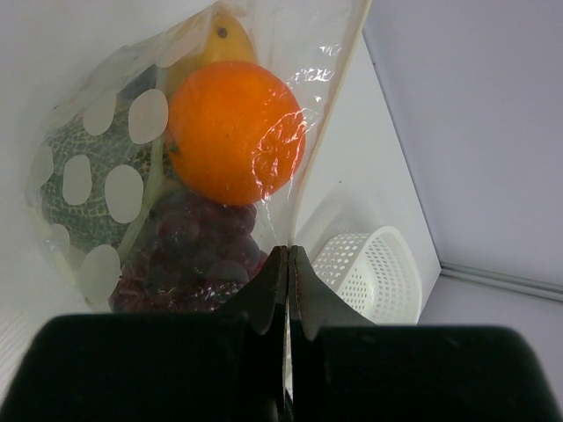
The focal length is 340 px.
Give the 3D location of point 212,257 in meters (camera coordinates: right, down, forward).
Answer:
(-0.032, 0.020, 0.151)

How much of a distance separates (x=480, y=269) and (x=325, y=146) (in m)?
0.567

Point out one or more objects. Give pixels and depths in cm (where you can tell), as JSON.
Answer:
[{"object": "yellow lemon", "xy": [224, 44]}, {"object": "netted green melon", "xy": [92, 185], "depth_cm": 18.3}, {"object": "zip-top bag", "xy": [132, 176], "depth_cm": 16.9}]

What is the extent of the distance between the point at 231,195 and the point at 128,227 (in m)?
0.057

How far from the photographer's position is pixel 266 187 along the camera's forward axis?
152 mm

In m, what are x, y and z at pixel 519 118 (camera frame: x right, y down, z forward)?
(0.356, -0.143, 0.518)

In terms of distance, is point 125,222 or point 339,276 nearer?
point 125,222

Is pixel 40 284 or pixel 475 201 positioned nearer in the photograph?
pixel 40 284

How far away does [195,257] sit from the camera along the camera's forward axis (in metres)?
0.152

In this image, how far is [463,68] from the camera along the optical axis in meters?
0.513

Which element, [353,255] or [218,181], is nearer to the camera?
[218,181]

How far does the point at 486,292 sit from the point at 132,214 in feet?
2.840

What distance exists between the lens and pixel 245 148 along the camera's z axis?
14.6 centimetres

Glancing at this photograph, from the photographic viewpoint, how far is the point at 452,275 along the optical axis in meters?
0.869

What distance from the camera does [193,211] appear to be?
0.154 metres

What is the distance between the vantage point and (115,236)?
17.1 centimetres

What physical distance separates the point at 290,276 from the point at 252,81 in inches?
3.54

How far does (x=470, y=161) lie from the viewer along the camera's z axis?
622 mm
